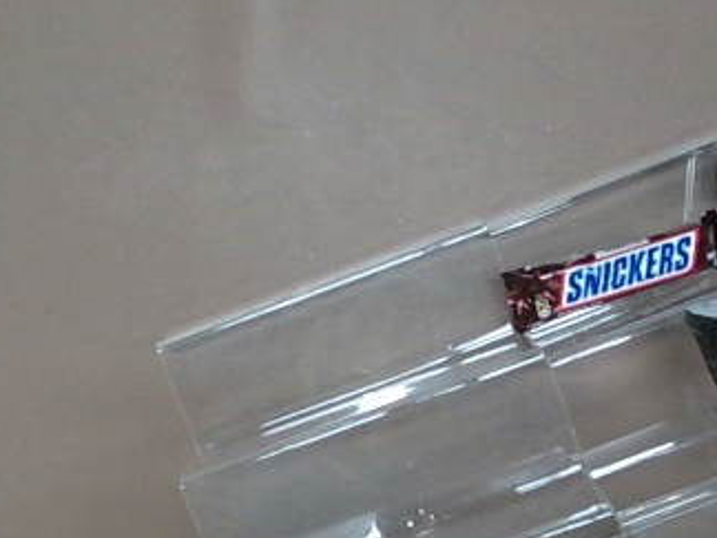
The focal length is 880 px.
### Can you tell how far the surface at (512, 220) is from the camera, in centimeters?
Approximately 57.9 centimeters

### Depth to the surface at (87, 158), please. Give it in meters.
Approximately 0.589 meters

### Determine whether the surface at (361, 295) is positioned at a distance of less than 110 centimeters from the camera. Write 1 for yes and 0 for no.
1

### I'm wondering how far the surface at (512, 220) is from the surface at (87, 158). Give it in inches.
Approximately 11.0 inches

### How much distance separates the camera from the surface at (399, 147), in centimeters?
Approximately 58.3 centimeters

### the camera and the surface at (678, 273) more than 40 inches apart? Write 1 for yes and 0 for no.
0

